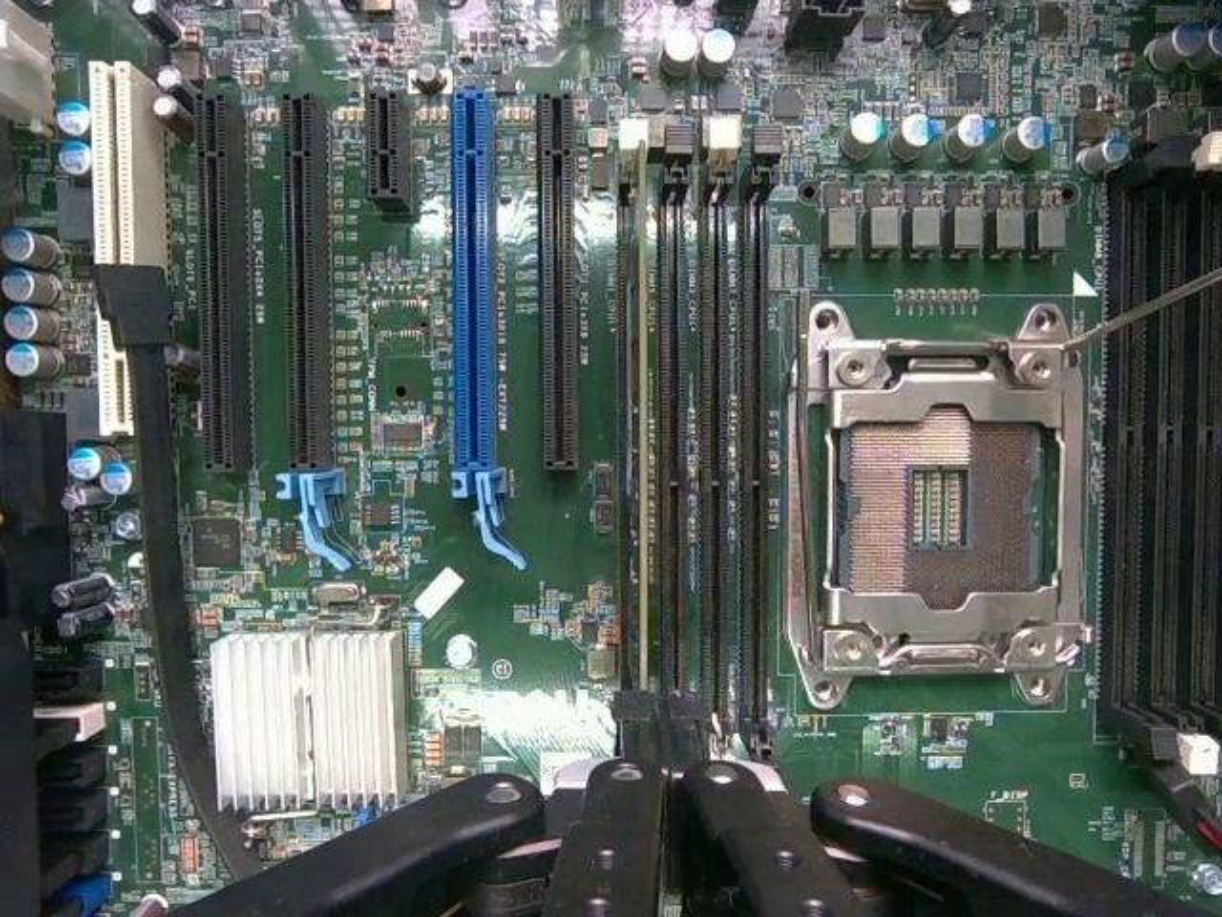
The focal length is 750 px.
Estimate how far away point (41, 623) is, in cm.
17.9
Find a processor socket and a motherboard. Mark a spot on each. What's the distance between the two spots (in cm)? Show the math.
Processor socket: at (936, 507), depth ≈ 19.0 cm
Motherboard: at (489, 367), depth ≈ 18.4 cm
Gap across the image ≈ 11.8 cm
Depth gap = 19.0 - 18.4 = 0.6 cm
Distance = √(gap across the image² + depth gap²) = √(11.8² + 0.6²) = 11.8 cm
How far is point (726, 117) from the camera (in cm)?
18.8
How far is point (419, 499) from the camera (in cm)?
19.0
